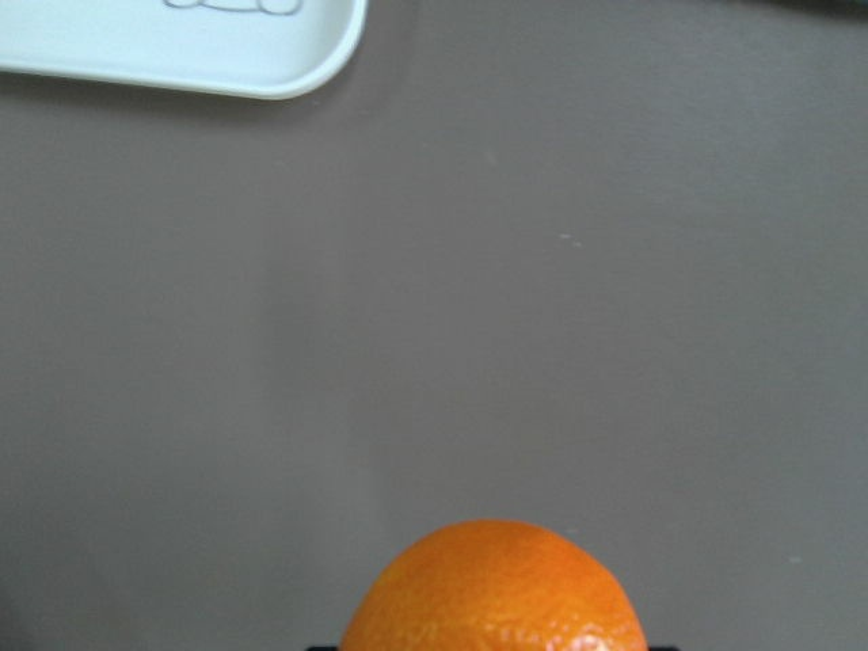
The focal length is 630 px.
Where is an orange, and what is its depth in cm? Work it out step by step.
Location: (483, 583)
Opposite edges: (373, 585), (619, 585)
Size in pixels = 619 - 373 = 246 px
True size ≈ 5.0 cm
Distance from the camera = focal length · true size / size in pixels = 630 · 5.0 / 246 = 12.8 cm
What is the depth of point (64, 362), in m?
0.241
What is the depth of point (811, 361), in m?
0.199
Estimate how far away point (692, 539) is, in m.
0.203
